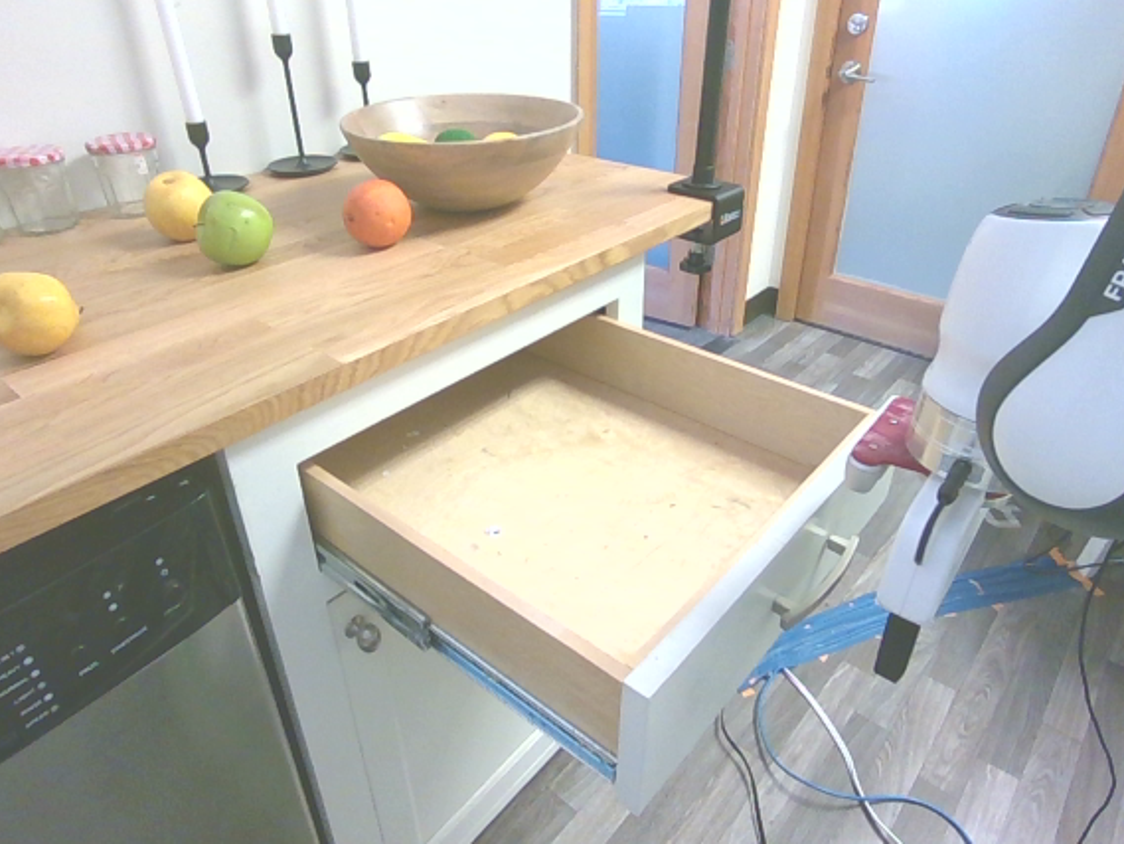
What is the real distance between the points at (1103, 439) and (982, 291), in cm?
13.4
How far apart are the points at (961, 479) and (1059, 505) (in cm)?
10.6
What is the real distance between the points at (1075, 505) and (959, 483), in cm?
11.1
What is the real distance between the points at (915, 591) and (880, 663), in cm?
12.4
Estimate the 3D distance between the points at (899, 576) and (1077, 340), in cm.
18.9
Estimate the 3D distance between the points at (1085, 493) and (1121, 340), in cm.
7.1
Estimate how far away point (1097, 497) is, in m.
0.350
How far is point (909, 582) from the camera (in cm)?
47.5
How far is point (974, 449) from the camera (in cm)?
47.8
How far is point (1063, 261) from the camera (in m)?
0.420
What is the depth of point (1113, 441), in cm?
34.0
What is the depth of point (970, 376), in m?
0.470
